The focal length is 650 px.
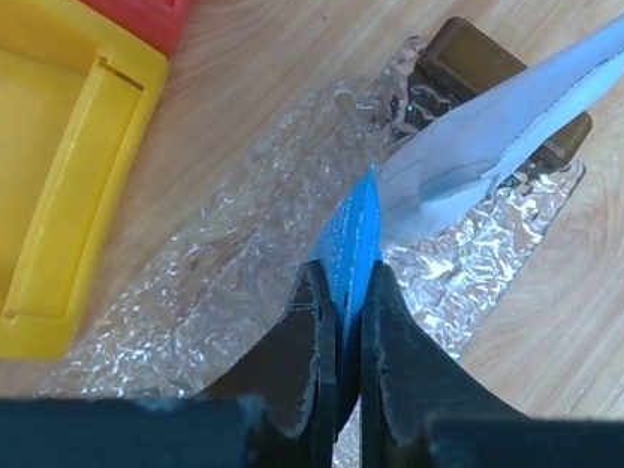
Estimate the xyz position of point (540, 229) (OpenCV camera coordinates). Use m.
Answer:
(0.076, -0.002, 0.210)

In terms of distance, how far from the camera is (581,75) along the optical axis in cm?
11.1

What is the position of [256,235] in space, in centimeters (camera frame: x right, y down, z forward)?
(-2.2, 0.0, 27.2)

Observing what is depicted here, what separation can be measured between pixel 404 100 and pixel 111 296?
5.66 inches

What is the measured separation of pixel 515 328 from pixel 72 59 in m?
0.212

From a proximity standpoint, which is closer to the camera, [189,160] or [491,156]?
[491,156]

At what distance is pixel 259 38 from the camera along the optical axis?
283mm

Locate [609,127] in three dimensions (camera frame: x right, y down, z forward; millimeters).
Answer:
(138, -49, 287)

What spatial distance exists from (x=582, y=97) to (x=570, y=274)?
0.181 m

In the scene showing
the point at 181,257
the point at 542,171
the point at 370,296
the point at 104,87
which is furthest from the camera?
the point at 181,257

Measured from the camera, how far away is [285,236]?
27.2 cm

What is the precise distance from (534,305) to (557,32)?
0.418 feet

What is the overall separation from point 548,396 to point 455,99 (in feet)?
0.469

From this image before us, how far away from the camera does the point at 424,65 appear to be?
0.205m

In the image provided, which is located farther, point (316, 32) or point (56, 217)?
point (316, 32)

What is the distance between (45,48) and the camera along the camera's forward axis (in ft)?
0.821

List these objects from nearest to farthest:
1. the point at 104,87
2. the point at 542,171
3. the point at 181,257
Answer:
the point at 542,171
the point at 104,87
the point at 181,257

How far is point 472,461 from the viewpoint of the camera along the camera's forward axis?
1.30 inches

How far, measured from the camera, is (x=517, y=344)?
0.277m

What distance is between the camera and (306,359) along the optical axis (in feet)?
0.299

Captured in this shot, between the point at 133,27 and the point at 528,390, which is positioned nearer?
the point at 133,27

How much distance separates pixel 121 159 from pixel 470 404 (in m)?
0.196

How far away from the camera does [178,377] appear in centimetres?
26.6
